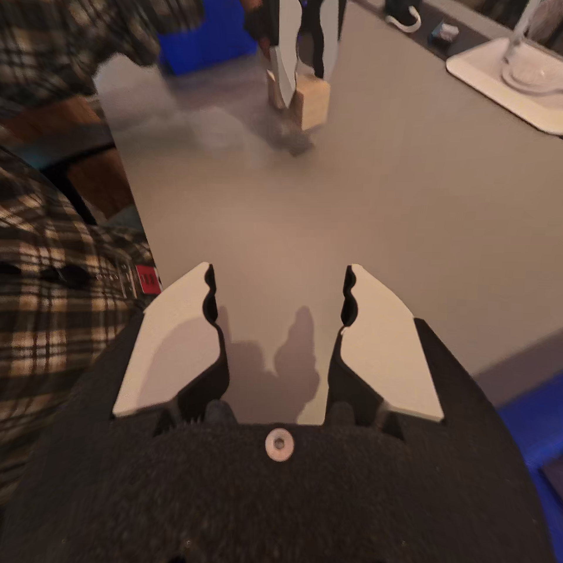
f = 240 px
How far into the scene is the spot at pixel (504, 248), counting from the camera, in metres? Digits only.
0.273
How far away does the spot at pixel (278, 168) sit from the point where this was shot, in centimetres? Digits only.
34.1
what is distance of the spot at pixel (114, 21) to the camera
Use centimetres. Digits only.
28.4
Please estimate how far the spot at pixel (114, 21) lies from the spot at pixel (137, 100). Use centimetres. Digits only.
14.7
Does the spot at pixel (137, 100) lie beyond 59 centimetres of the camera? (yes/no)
no
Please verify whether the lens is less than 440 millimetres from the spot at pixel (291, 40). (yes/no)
yes
